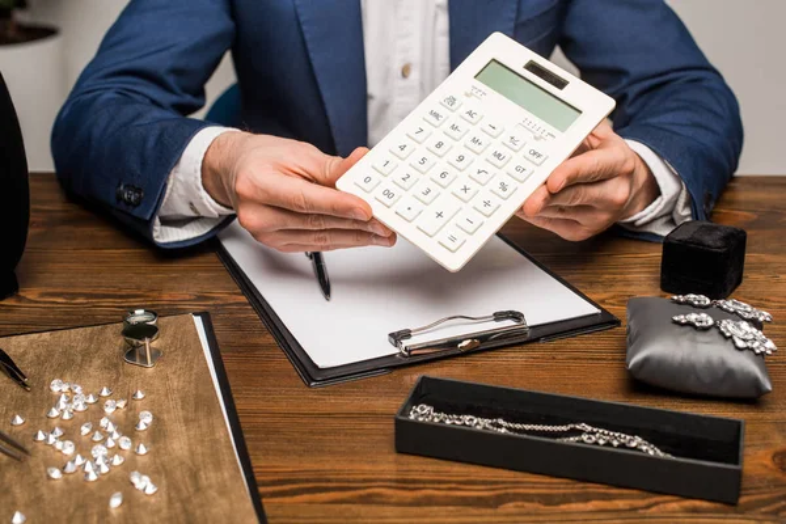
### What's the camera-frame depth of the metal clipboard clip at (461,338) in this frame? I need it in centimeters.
98.1cm or so.

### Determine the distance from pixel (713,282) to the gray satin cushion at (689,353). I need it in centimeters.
My estimate is 15.8cm.

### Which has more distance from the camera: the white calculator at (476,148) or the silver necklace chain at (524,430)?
The white calculator lies farther out.

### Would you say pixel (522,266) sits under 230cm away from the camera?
Yes

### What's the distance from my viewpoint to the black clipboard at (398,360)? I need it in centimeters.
It's about 96.8cm away.

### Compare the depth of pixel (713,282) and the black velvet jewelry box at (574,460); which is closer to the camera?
The black velvet jewelry box at (574,460) sits closer.

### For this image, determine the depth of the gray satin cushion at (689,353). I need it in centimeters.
Depth: 91.3cm.

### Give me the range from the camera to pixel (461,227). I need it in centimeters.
Pixel (461,227) sits about 97.9cm away.

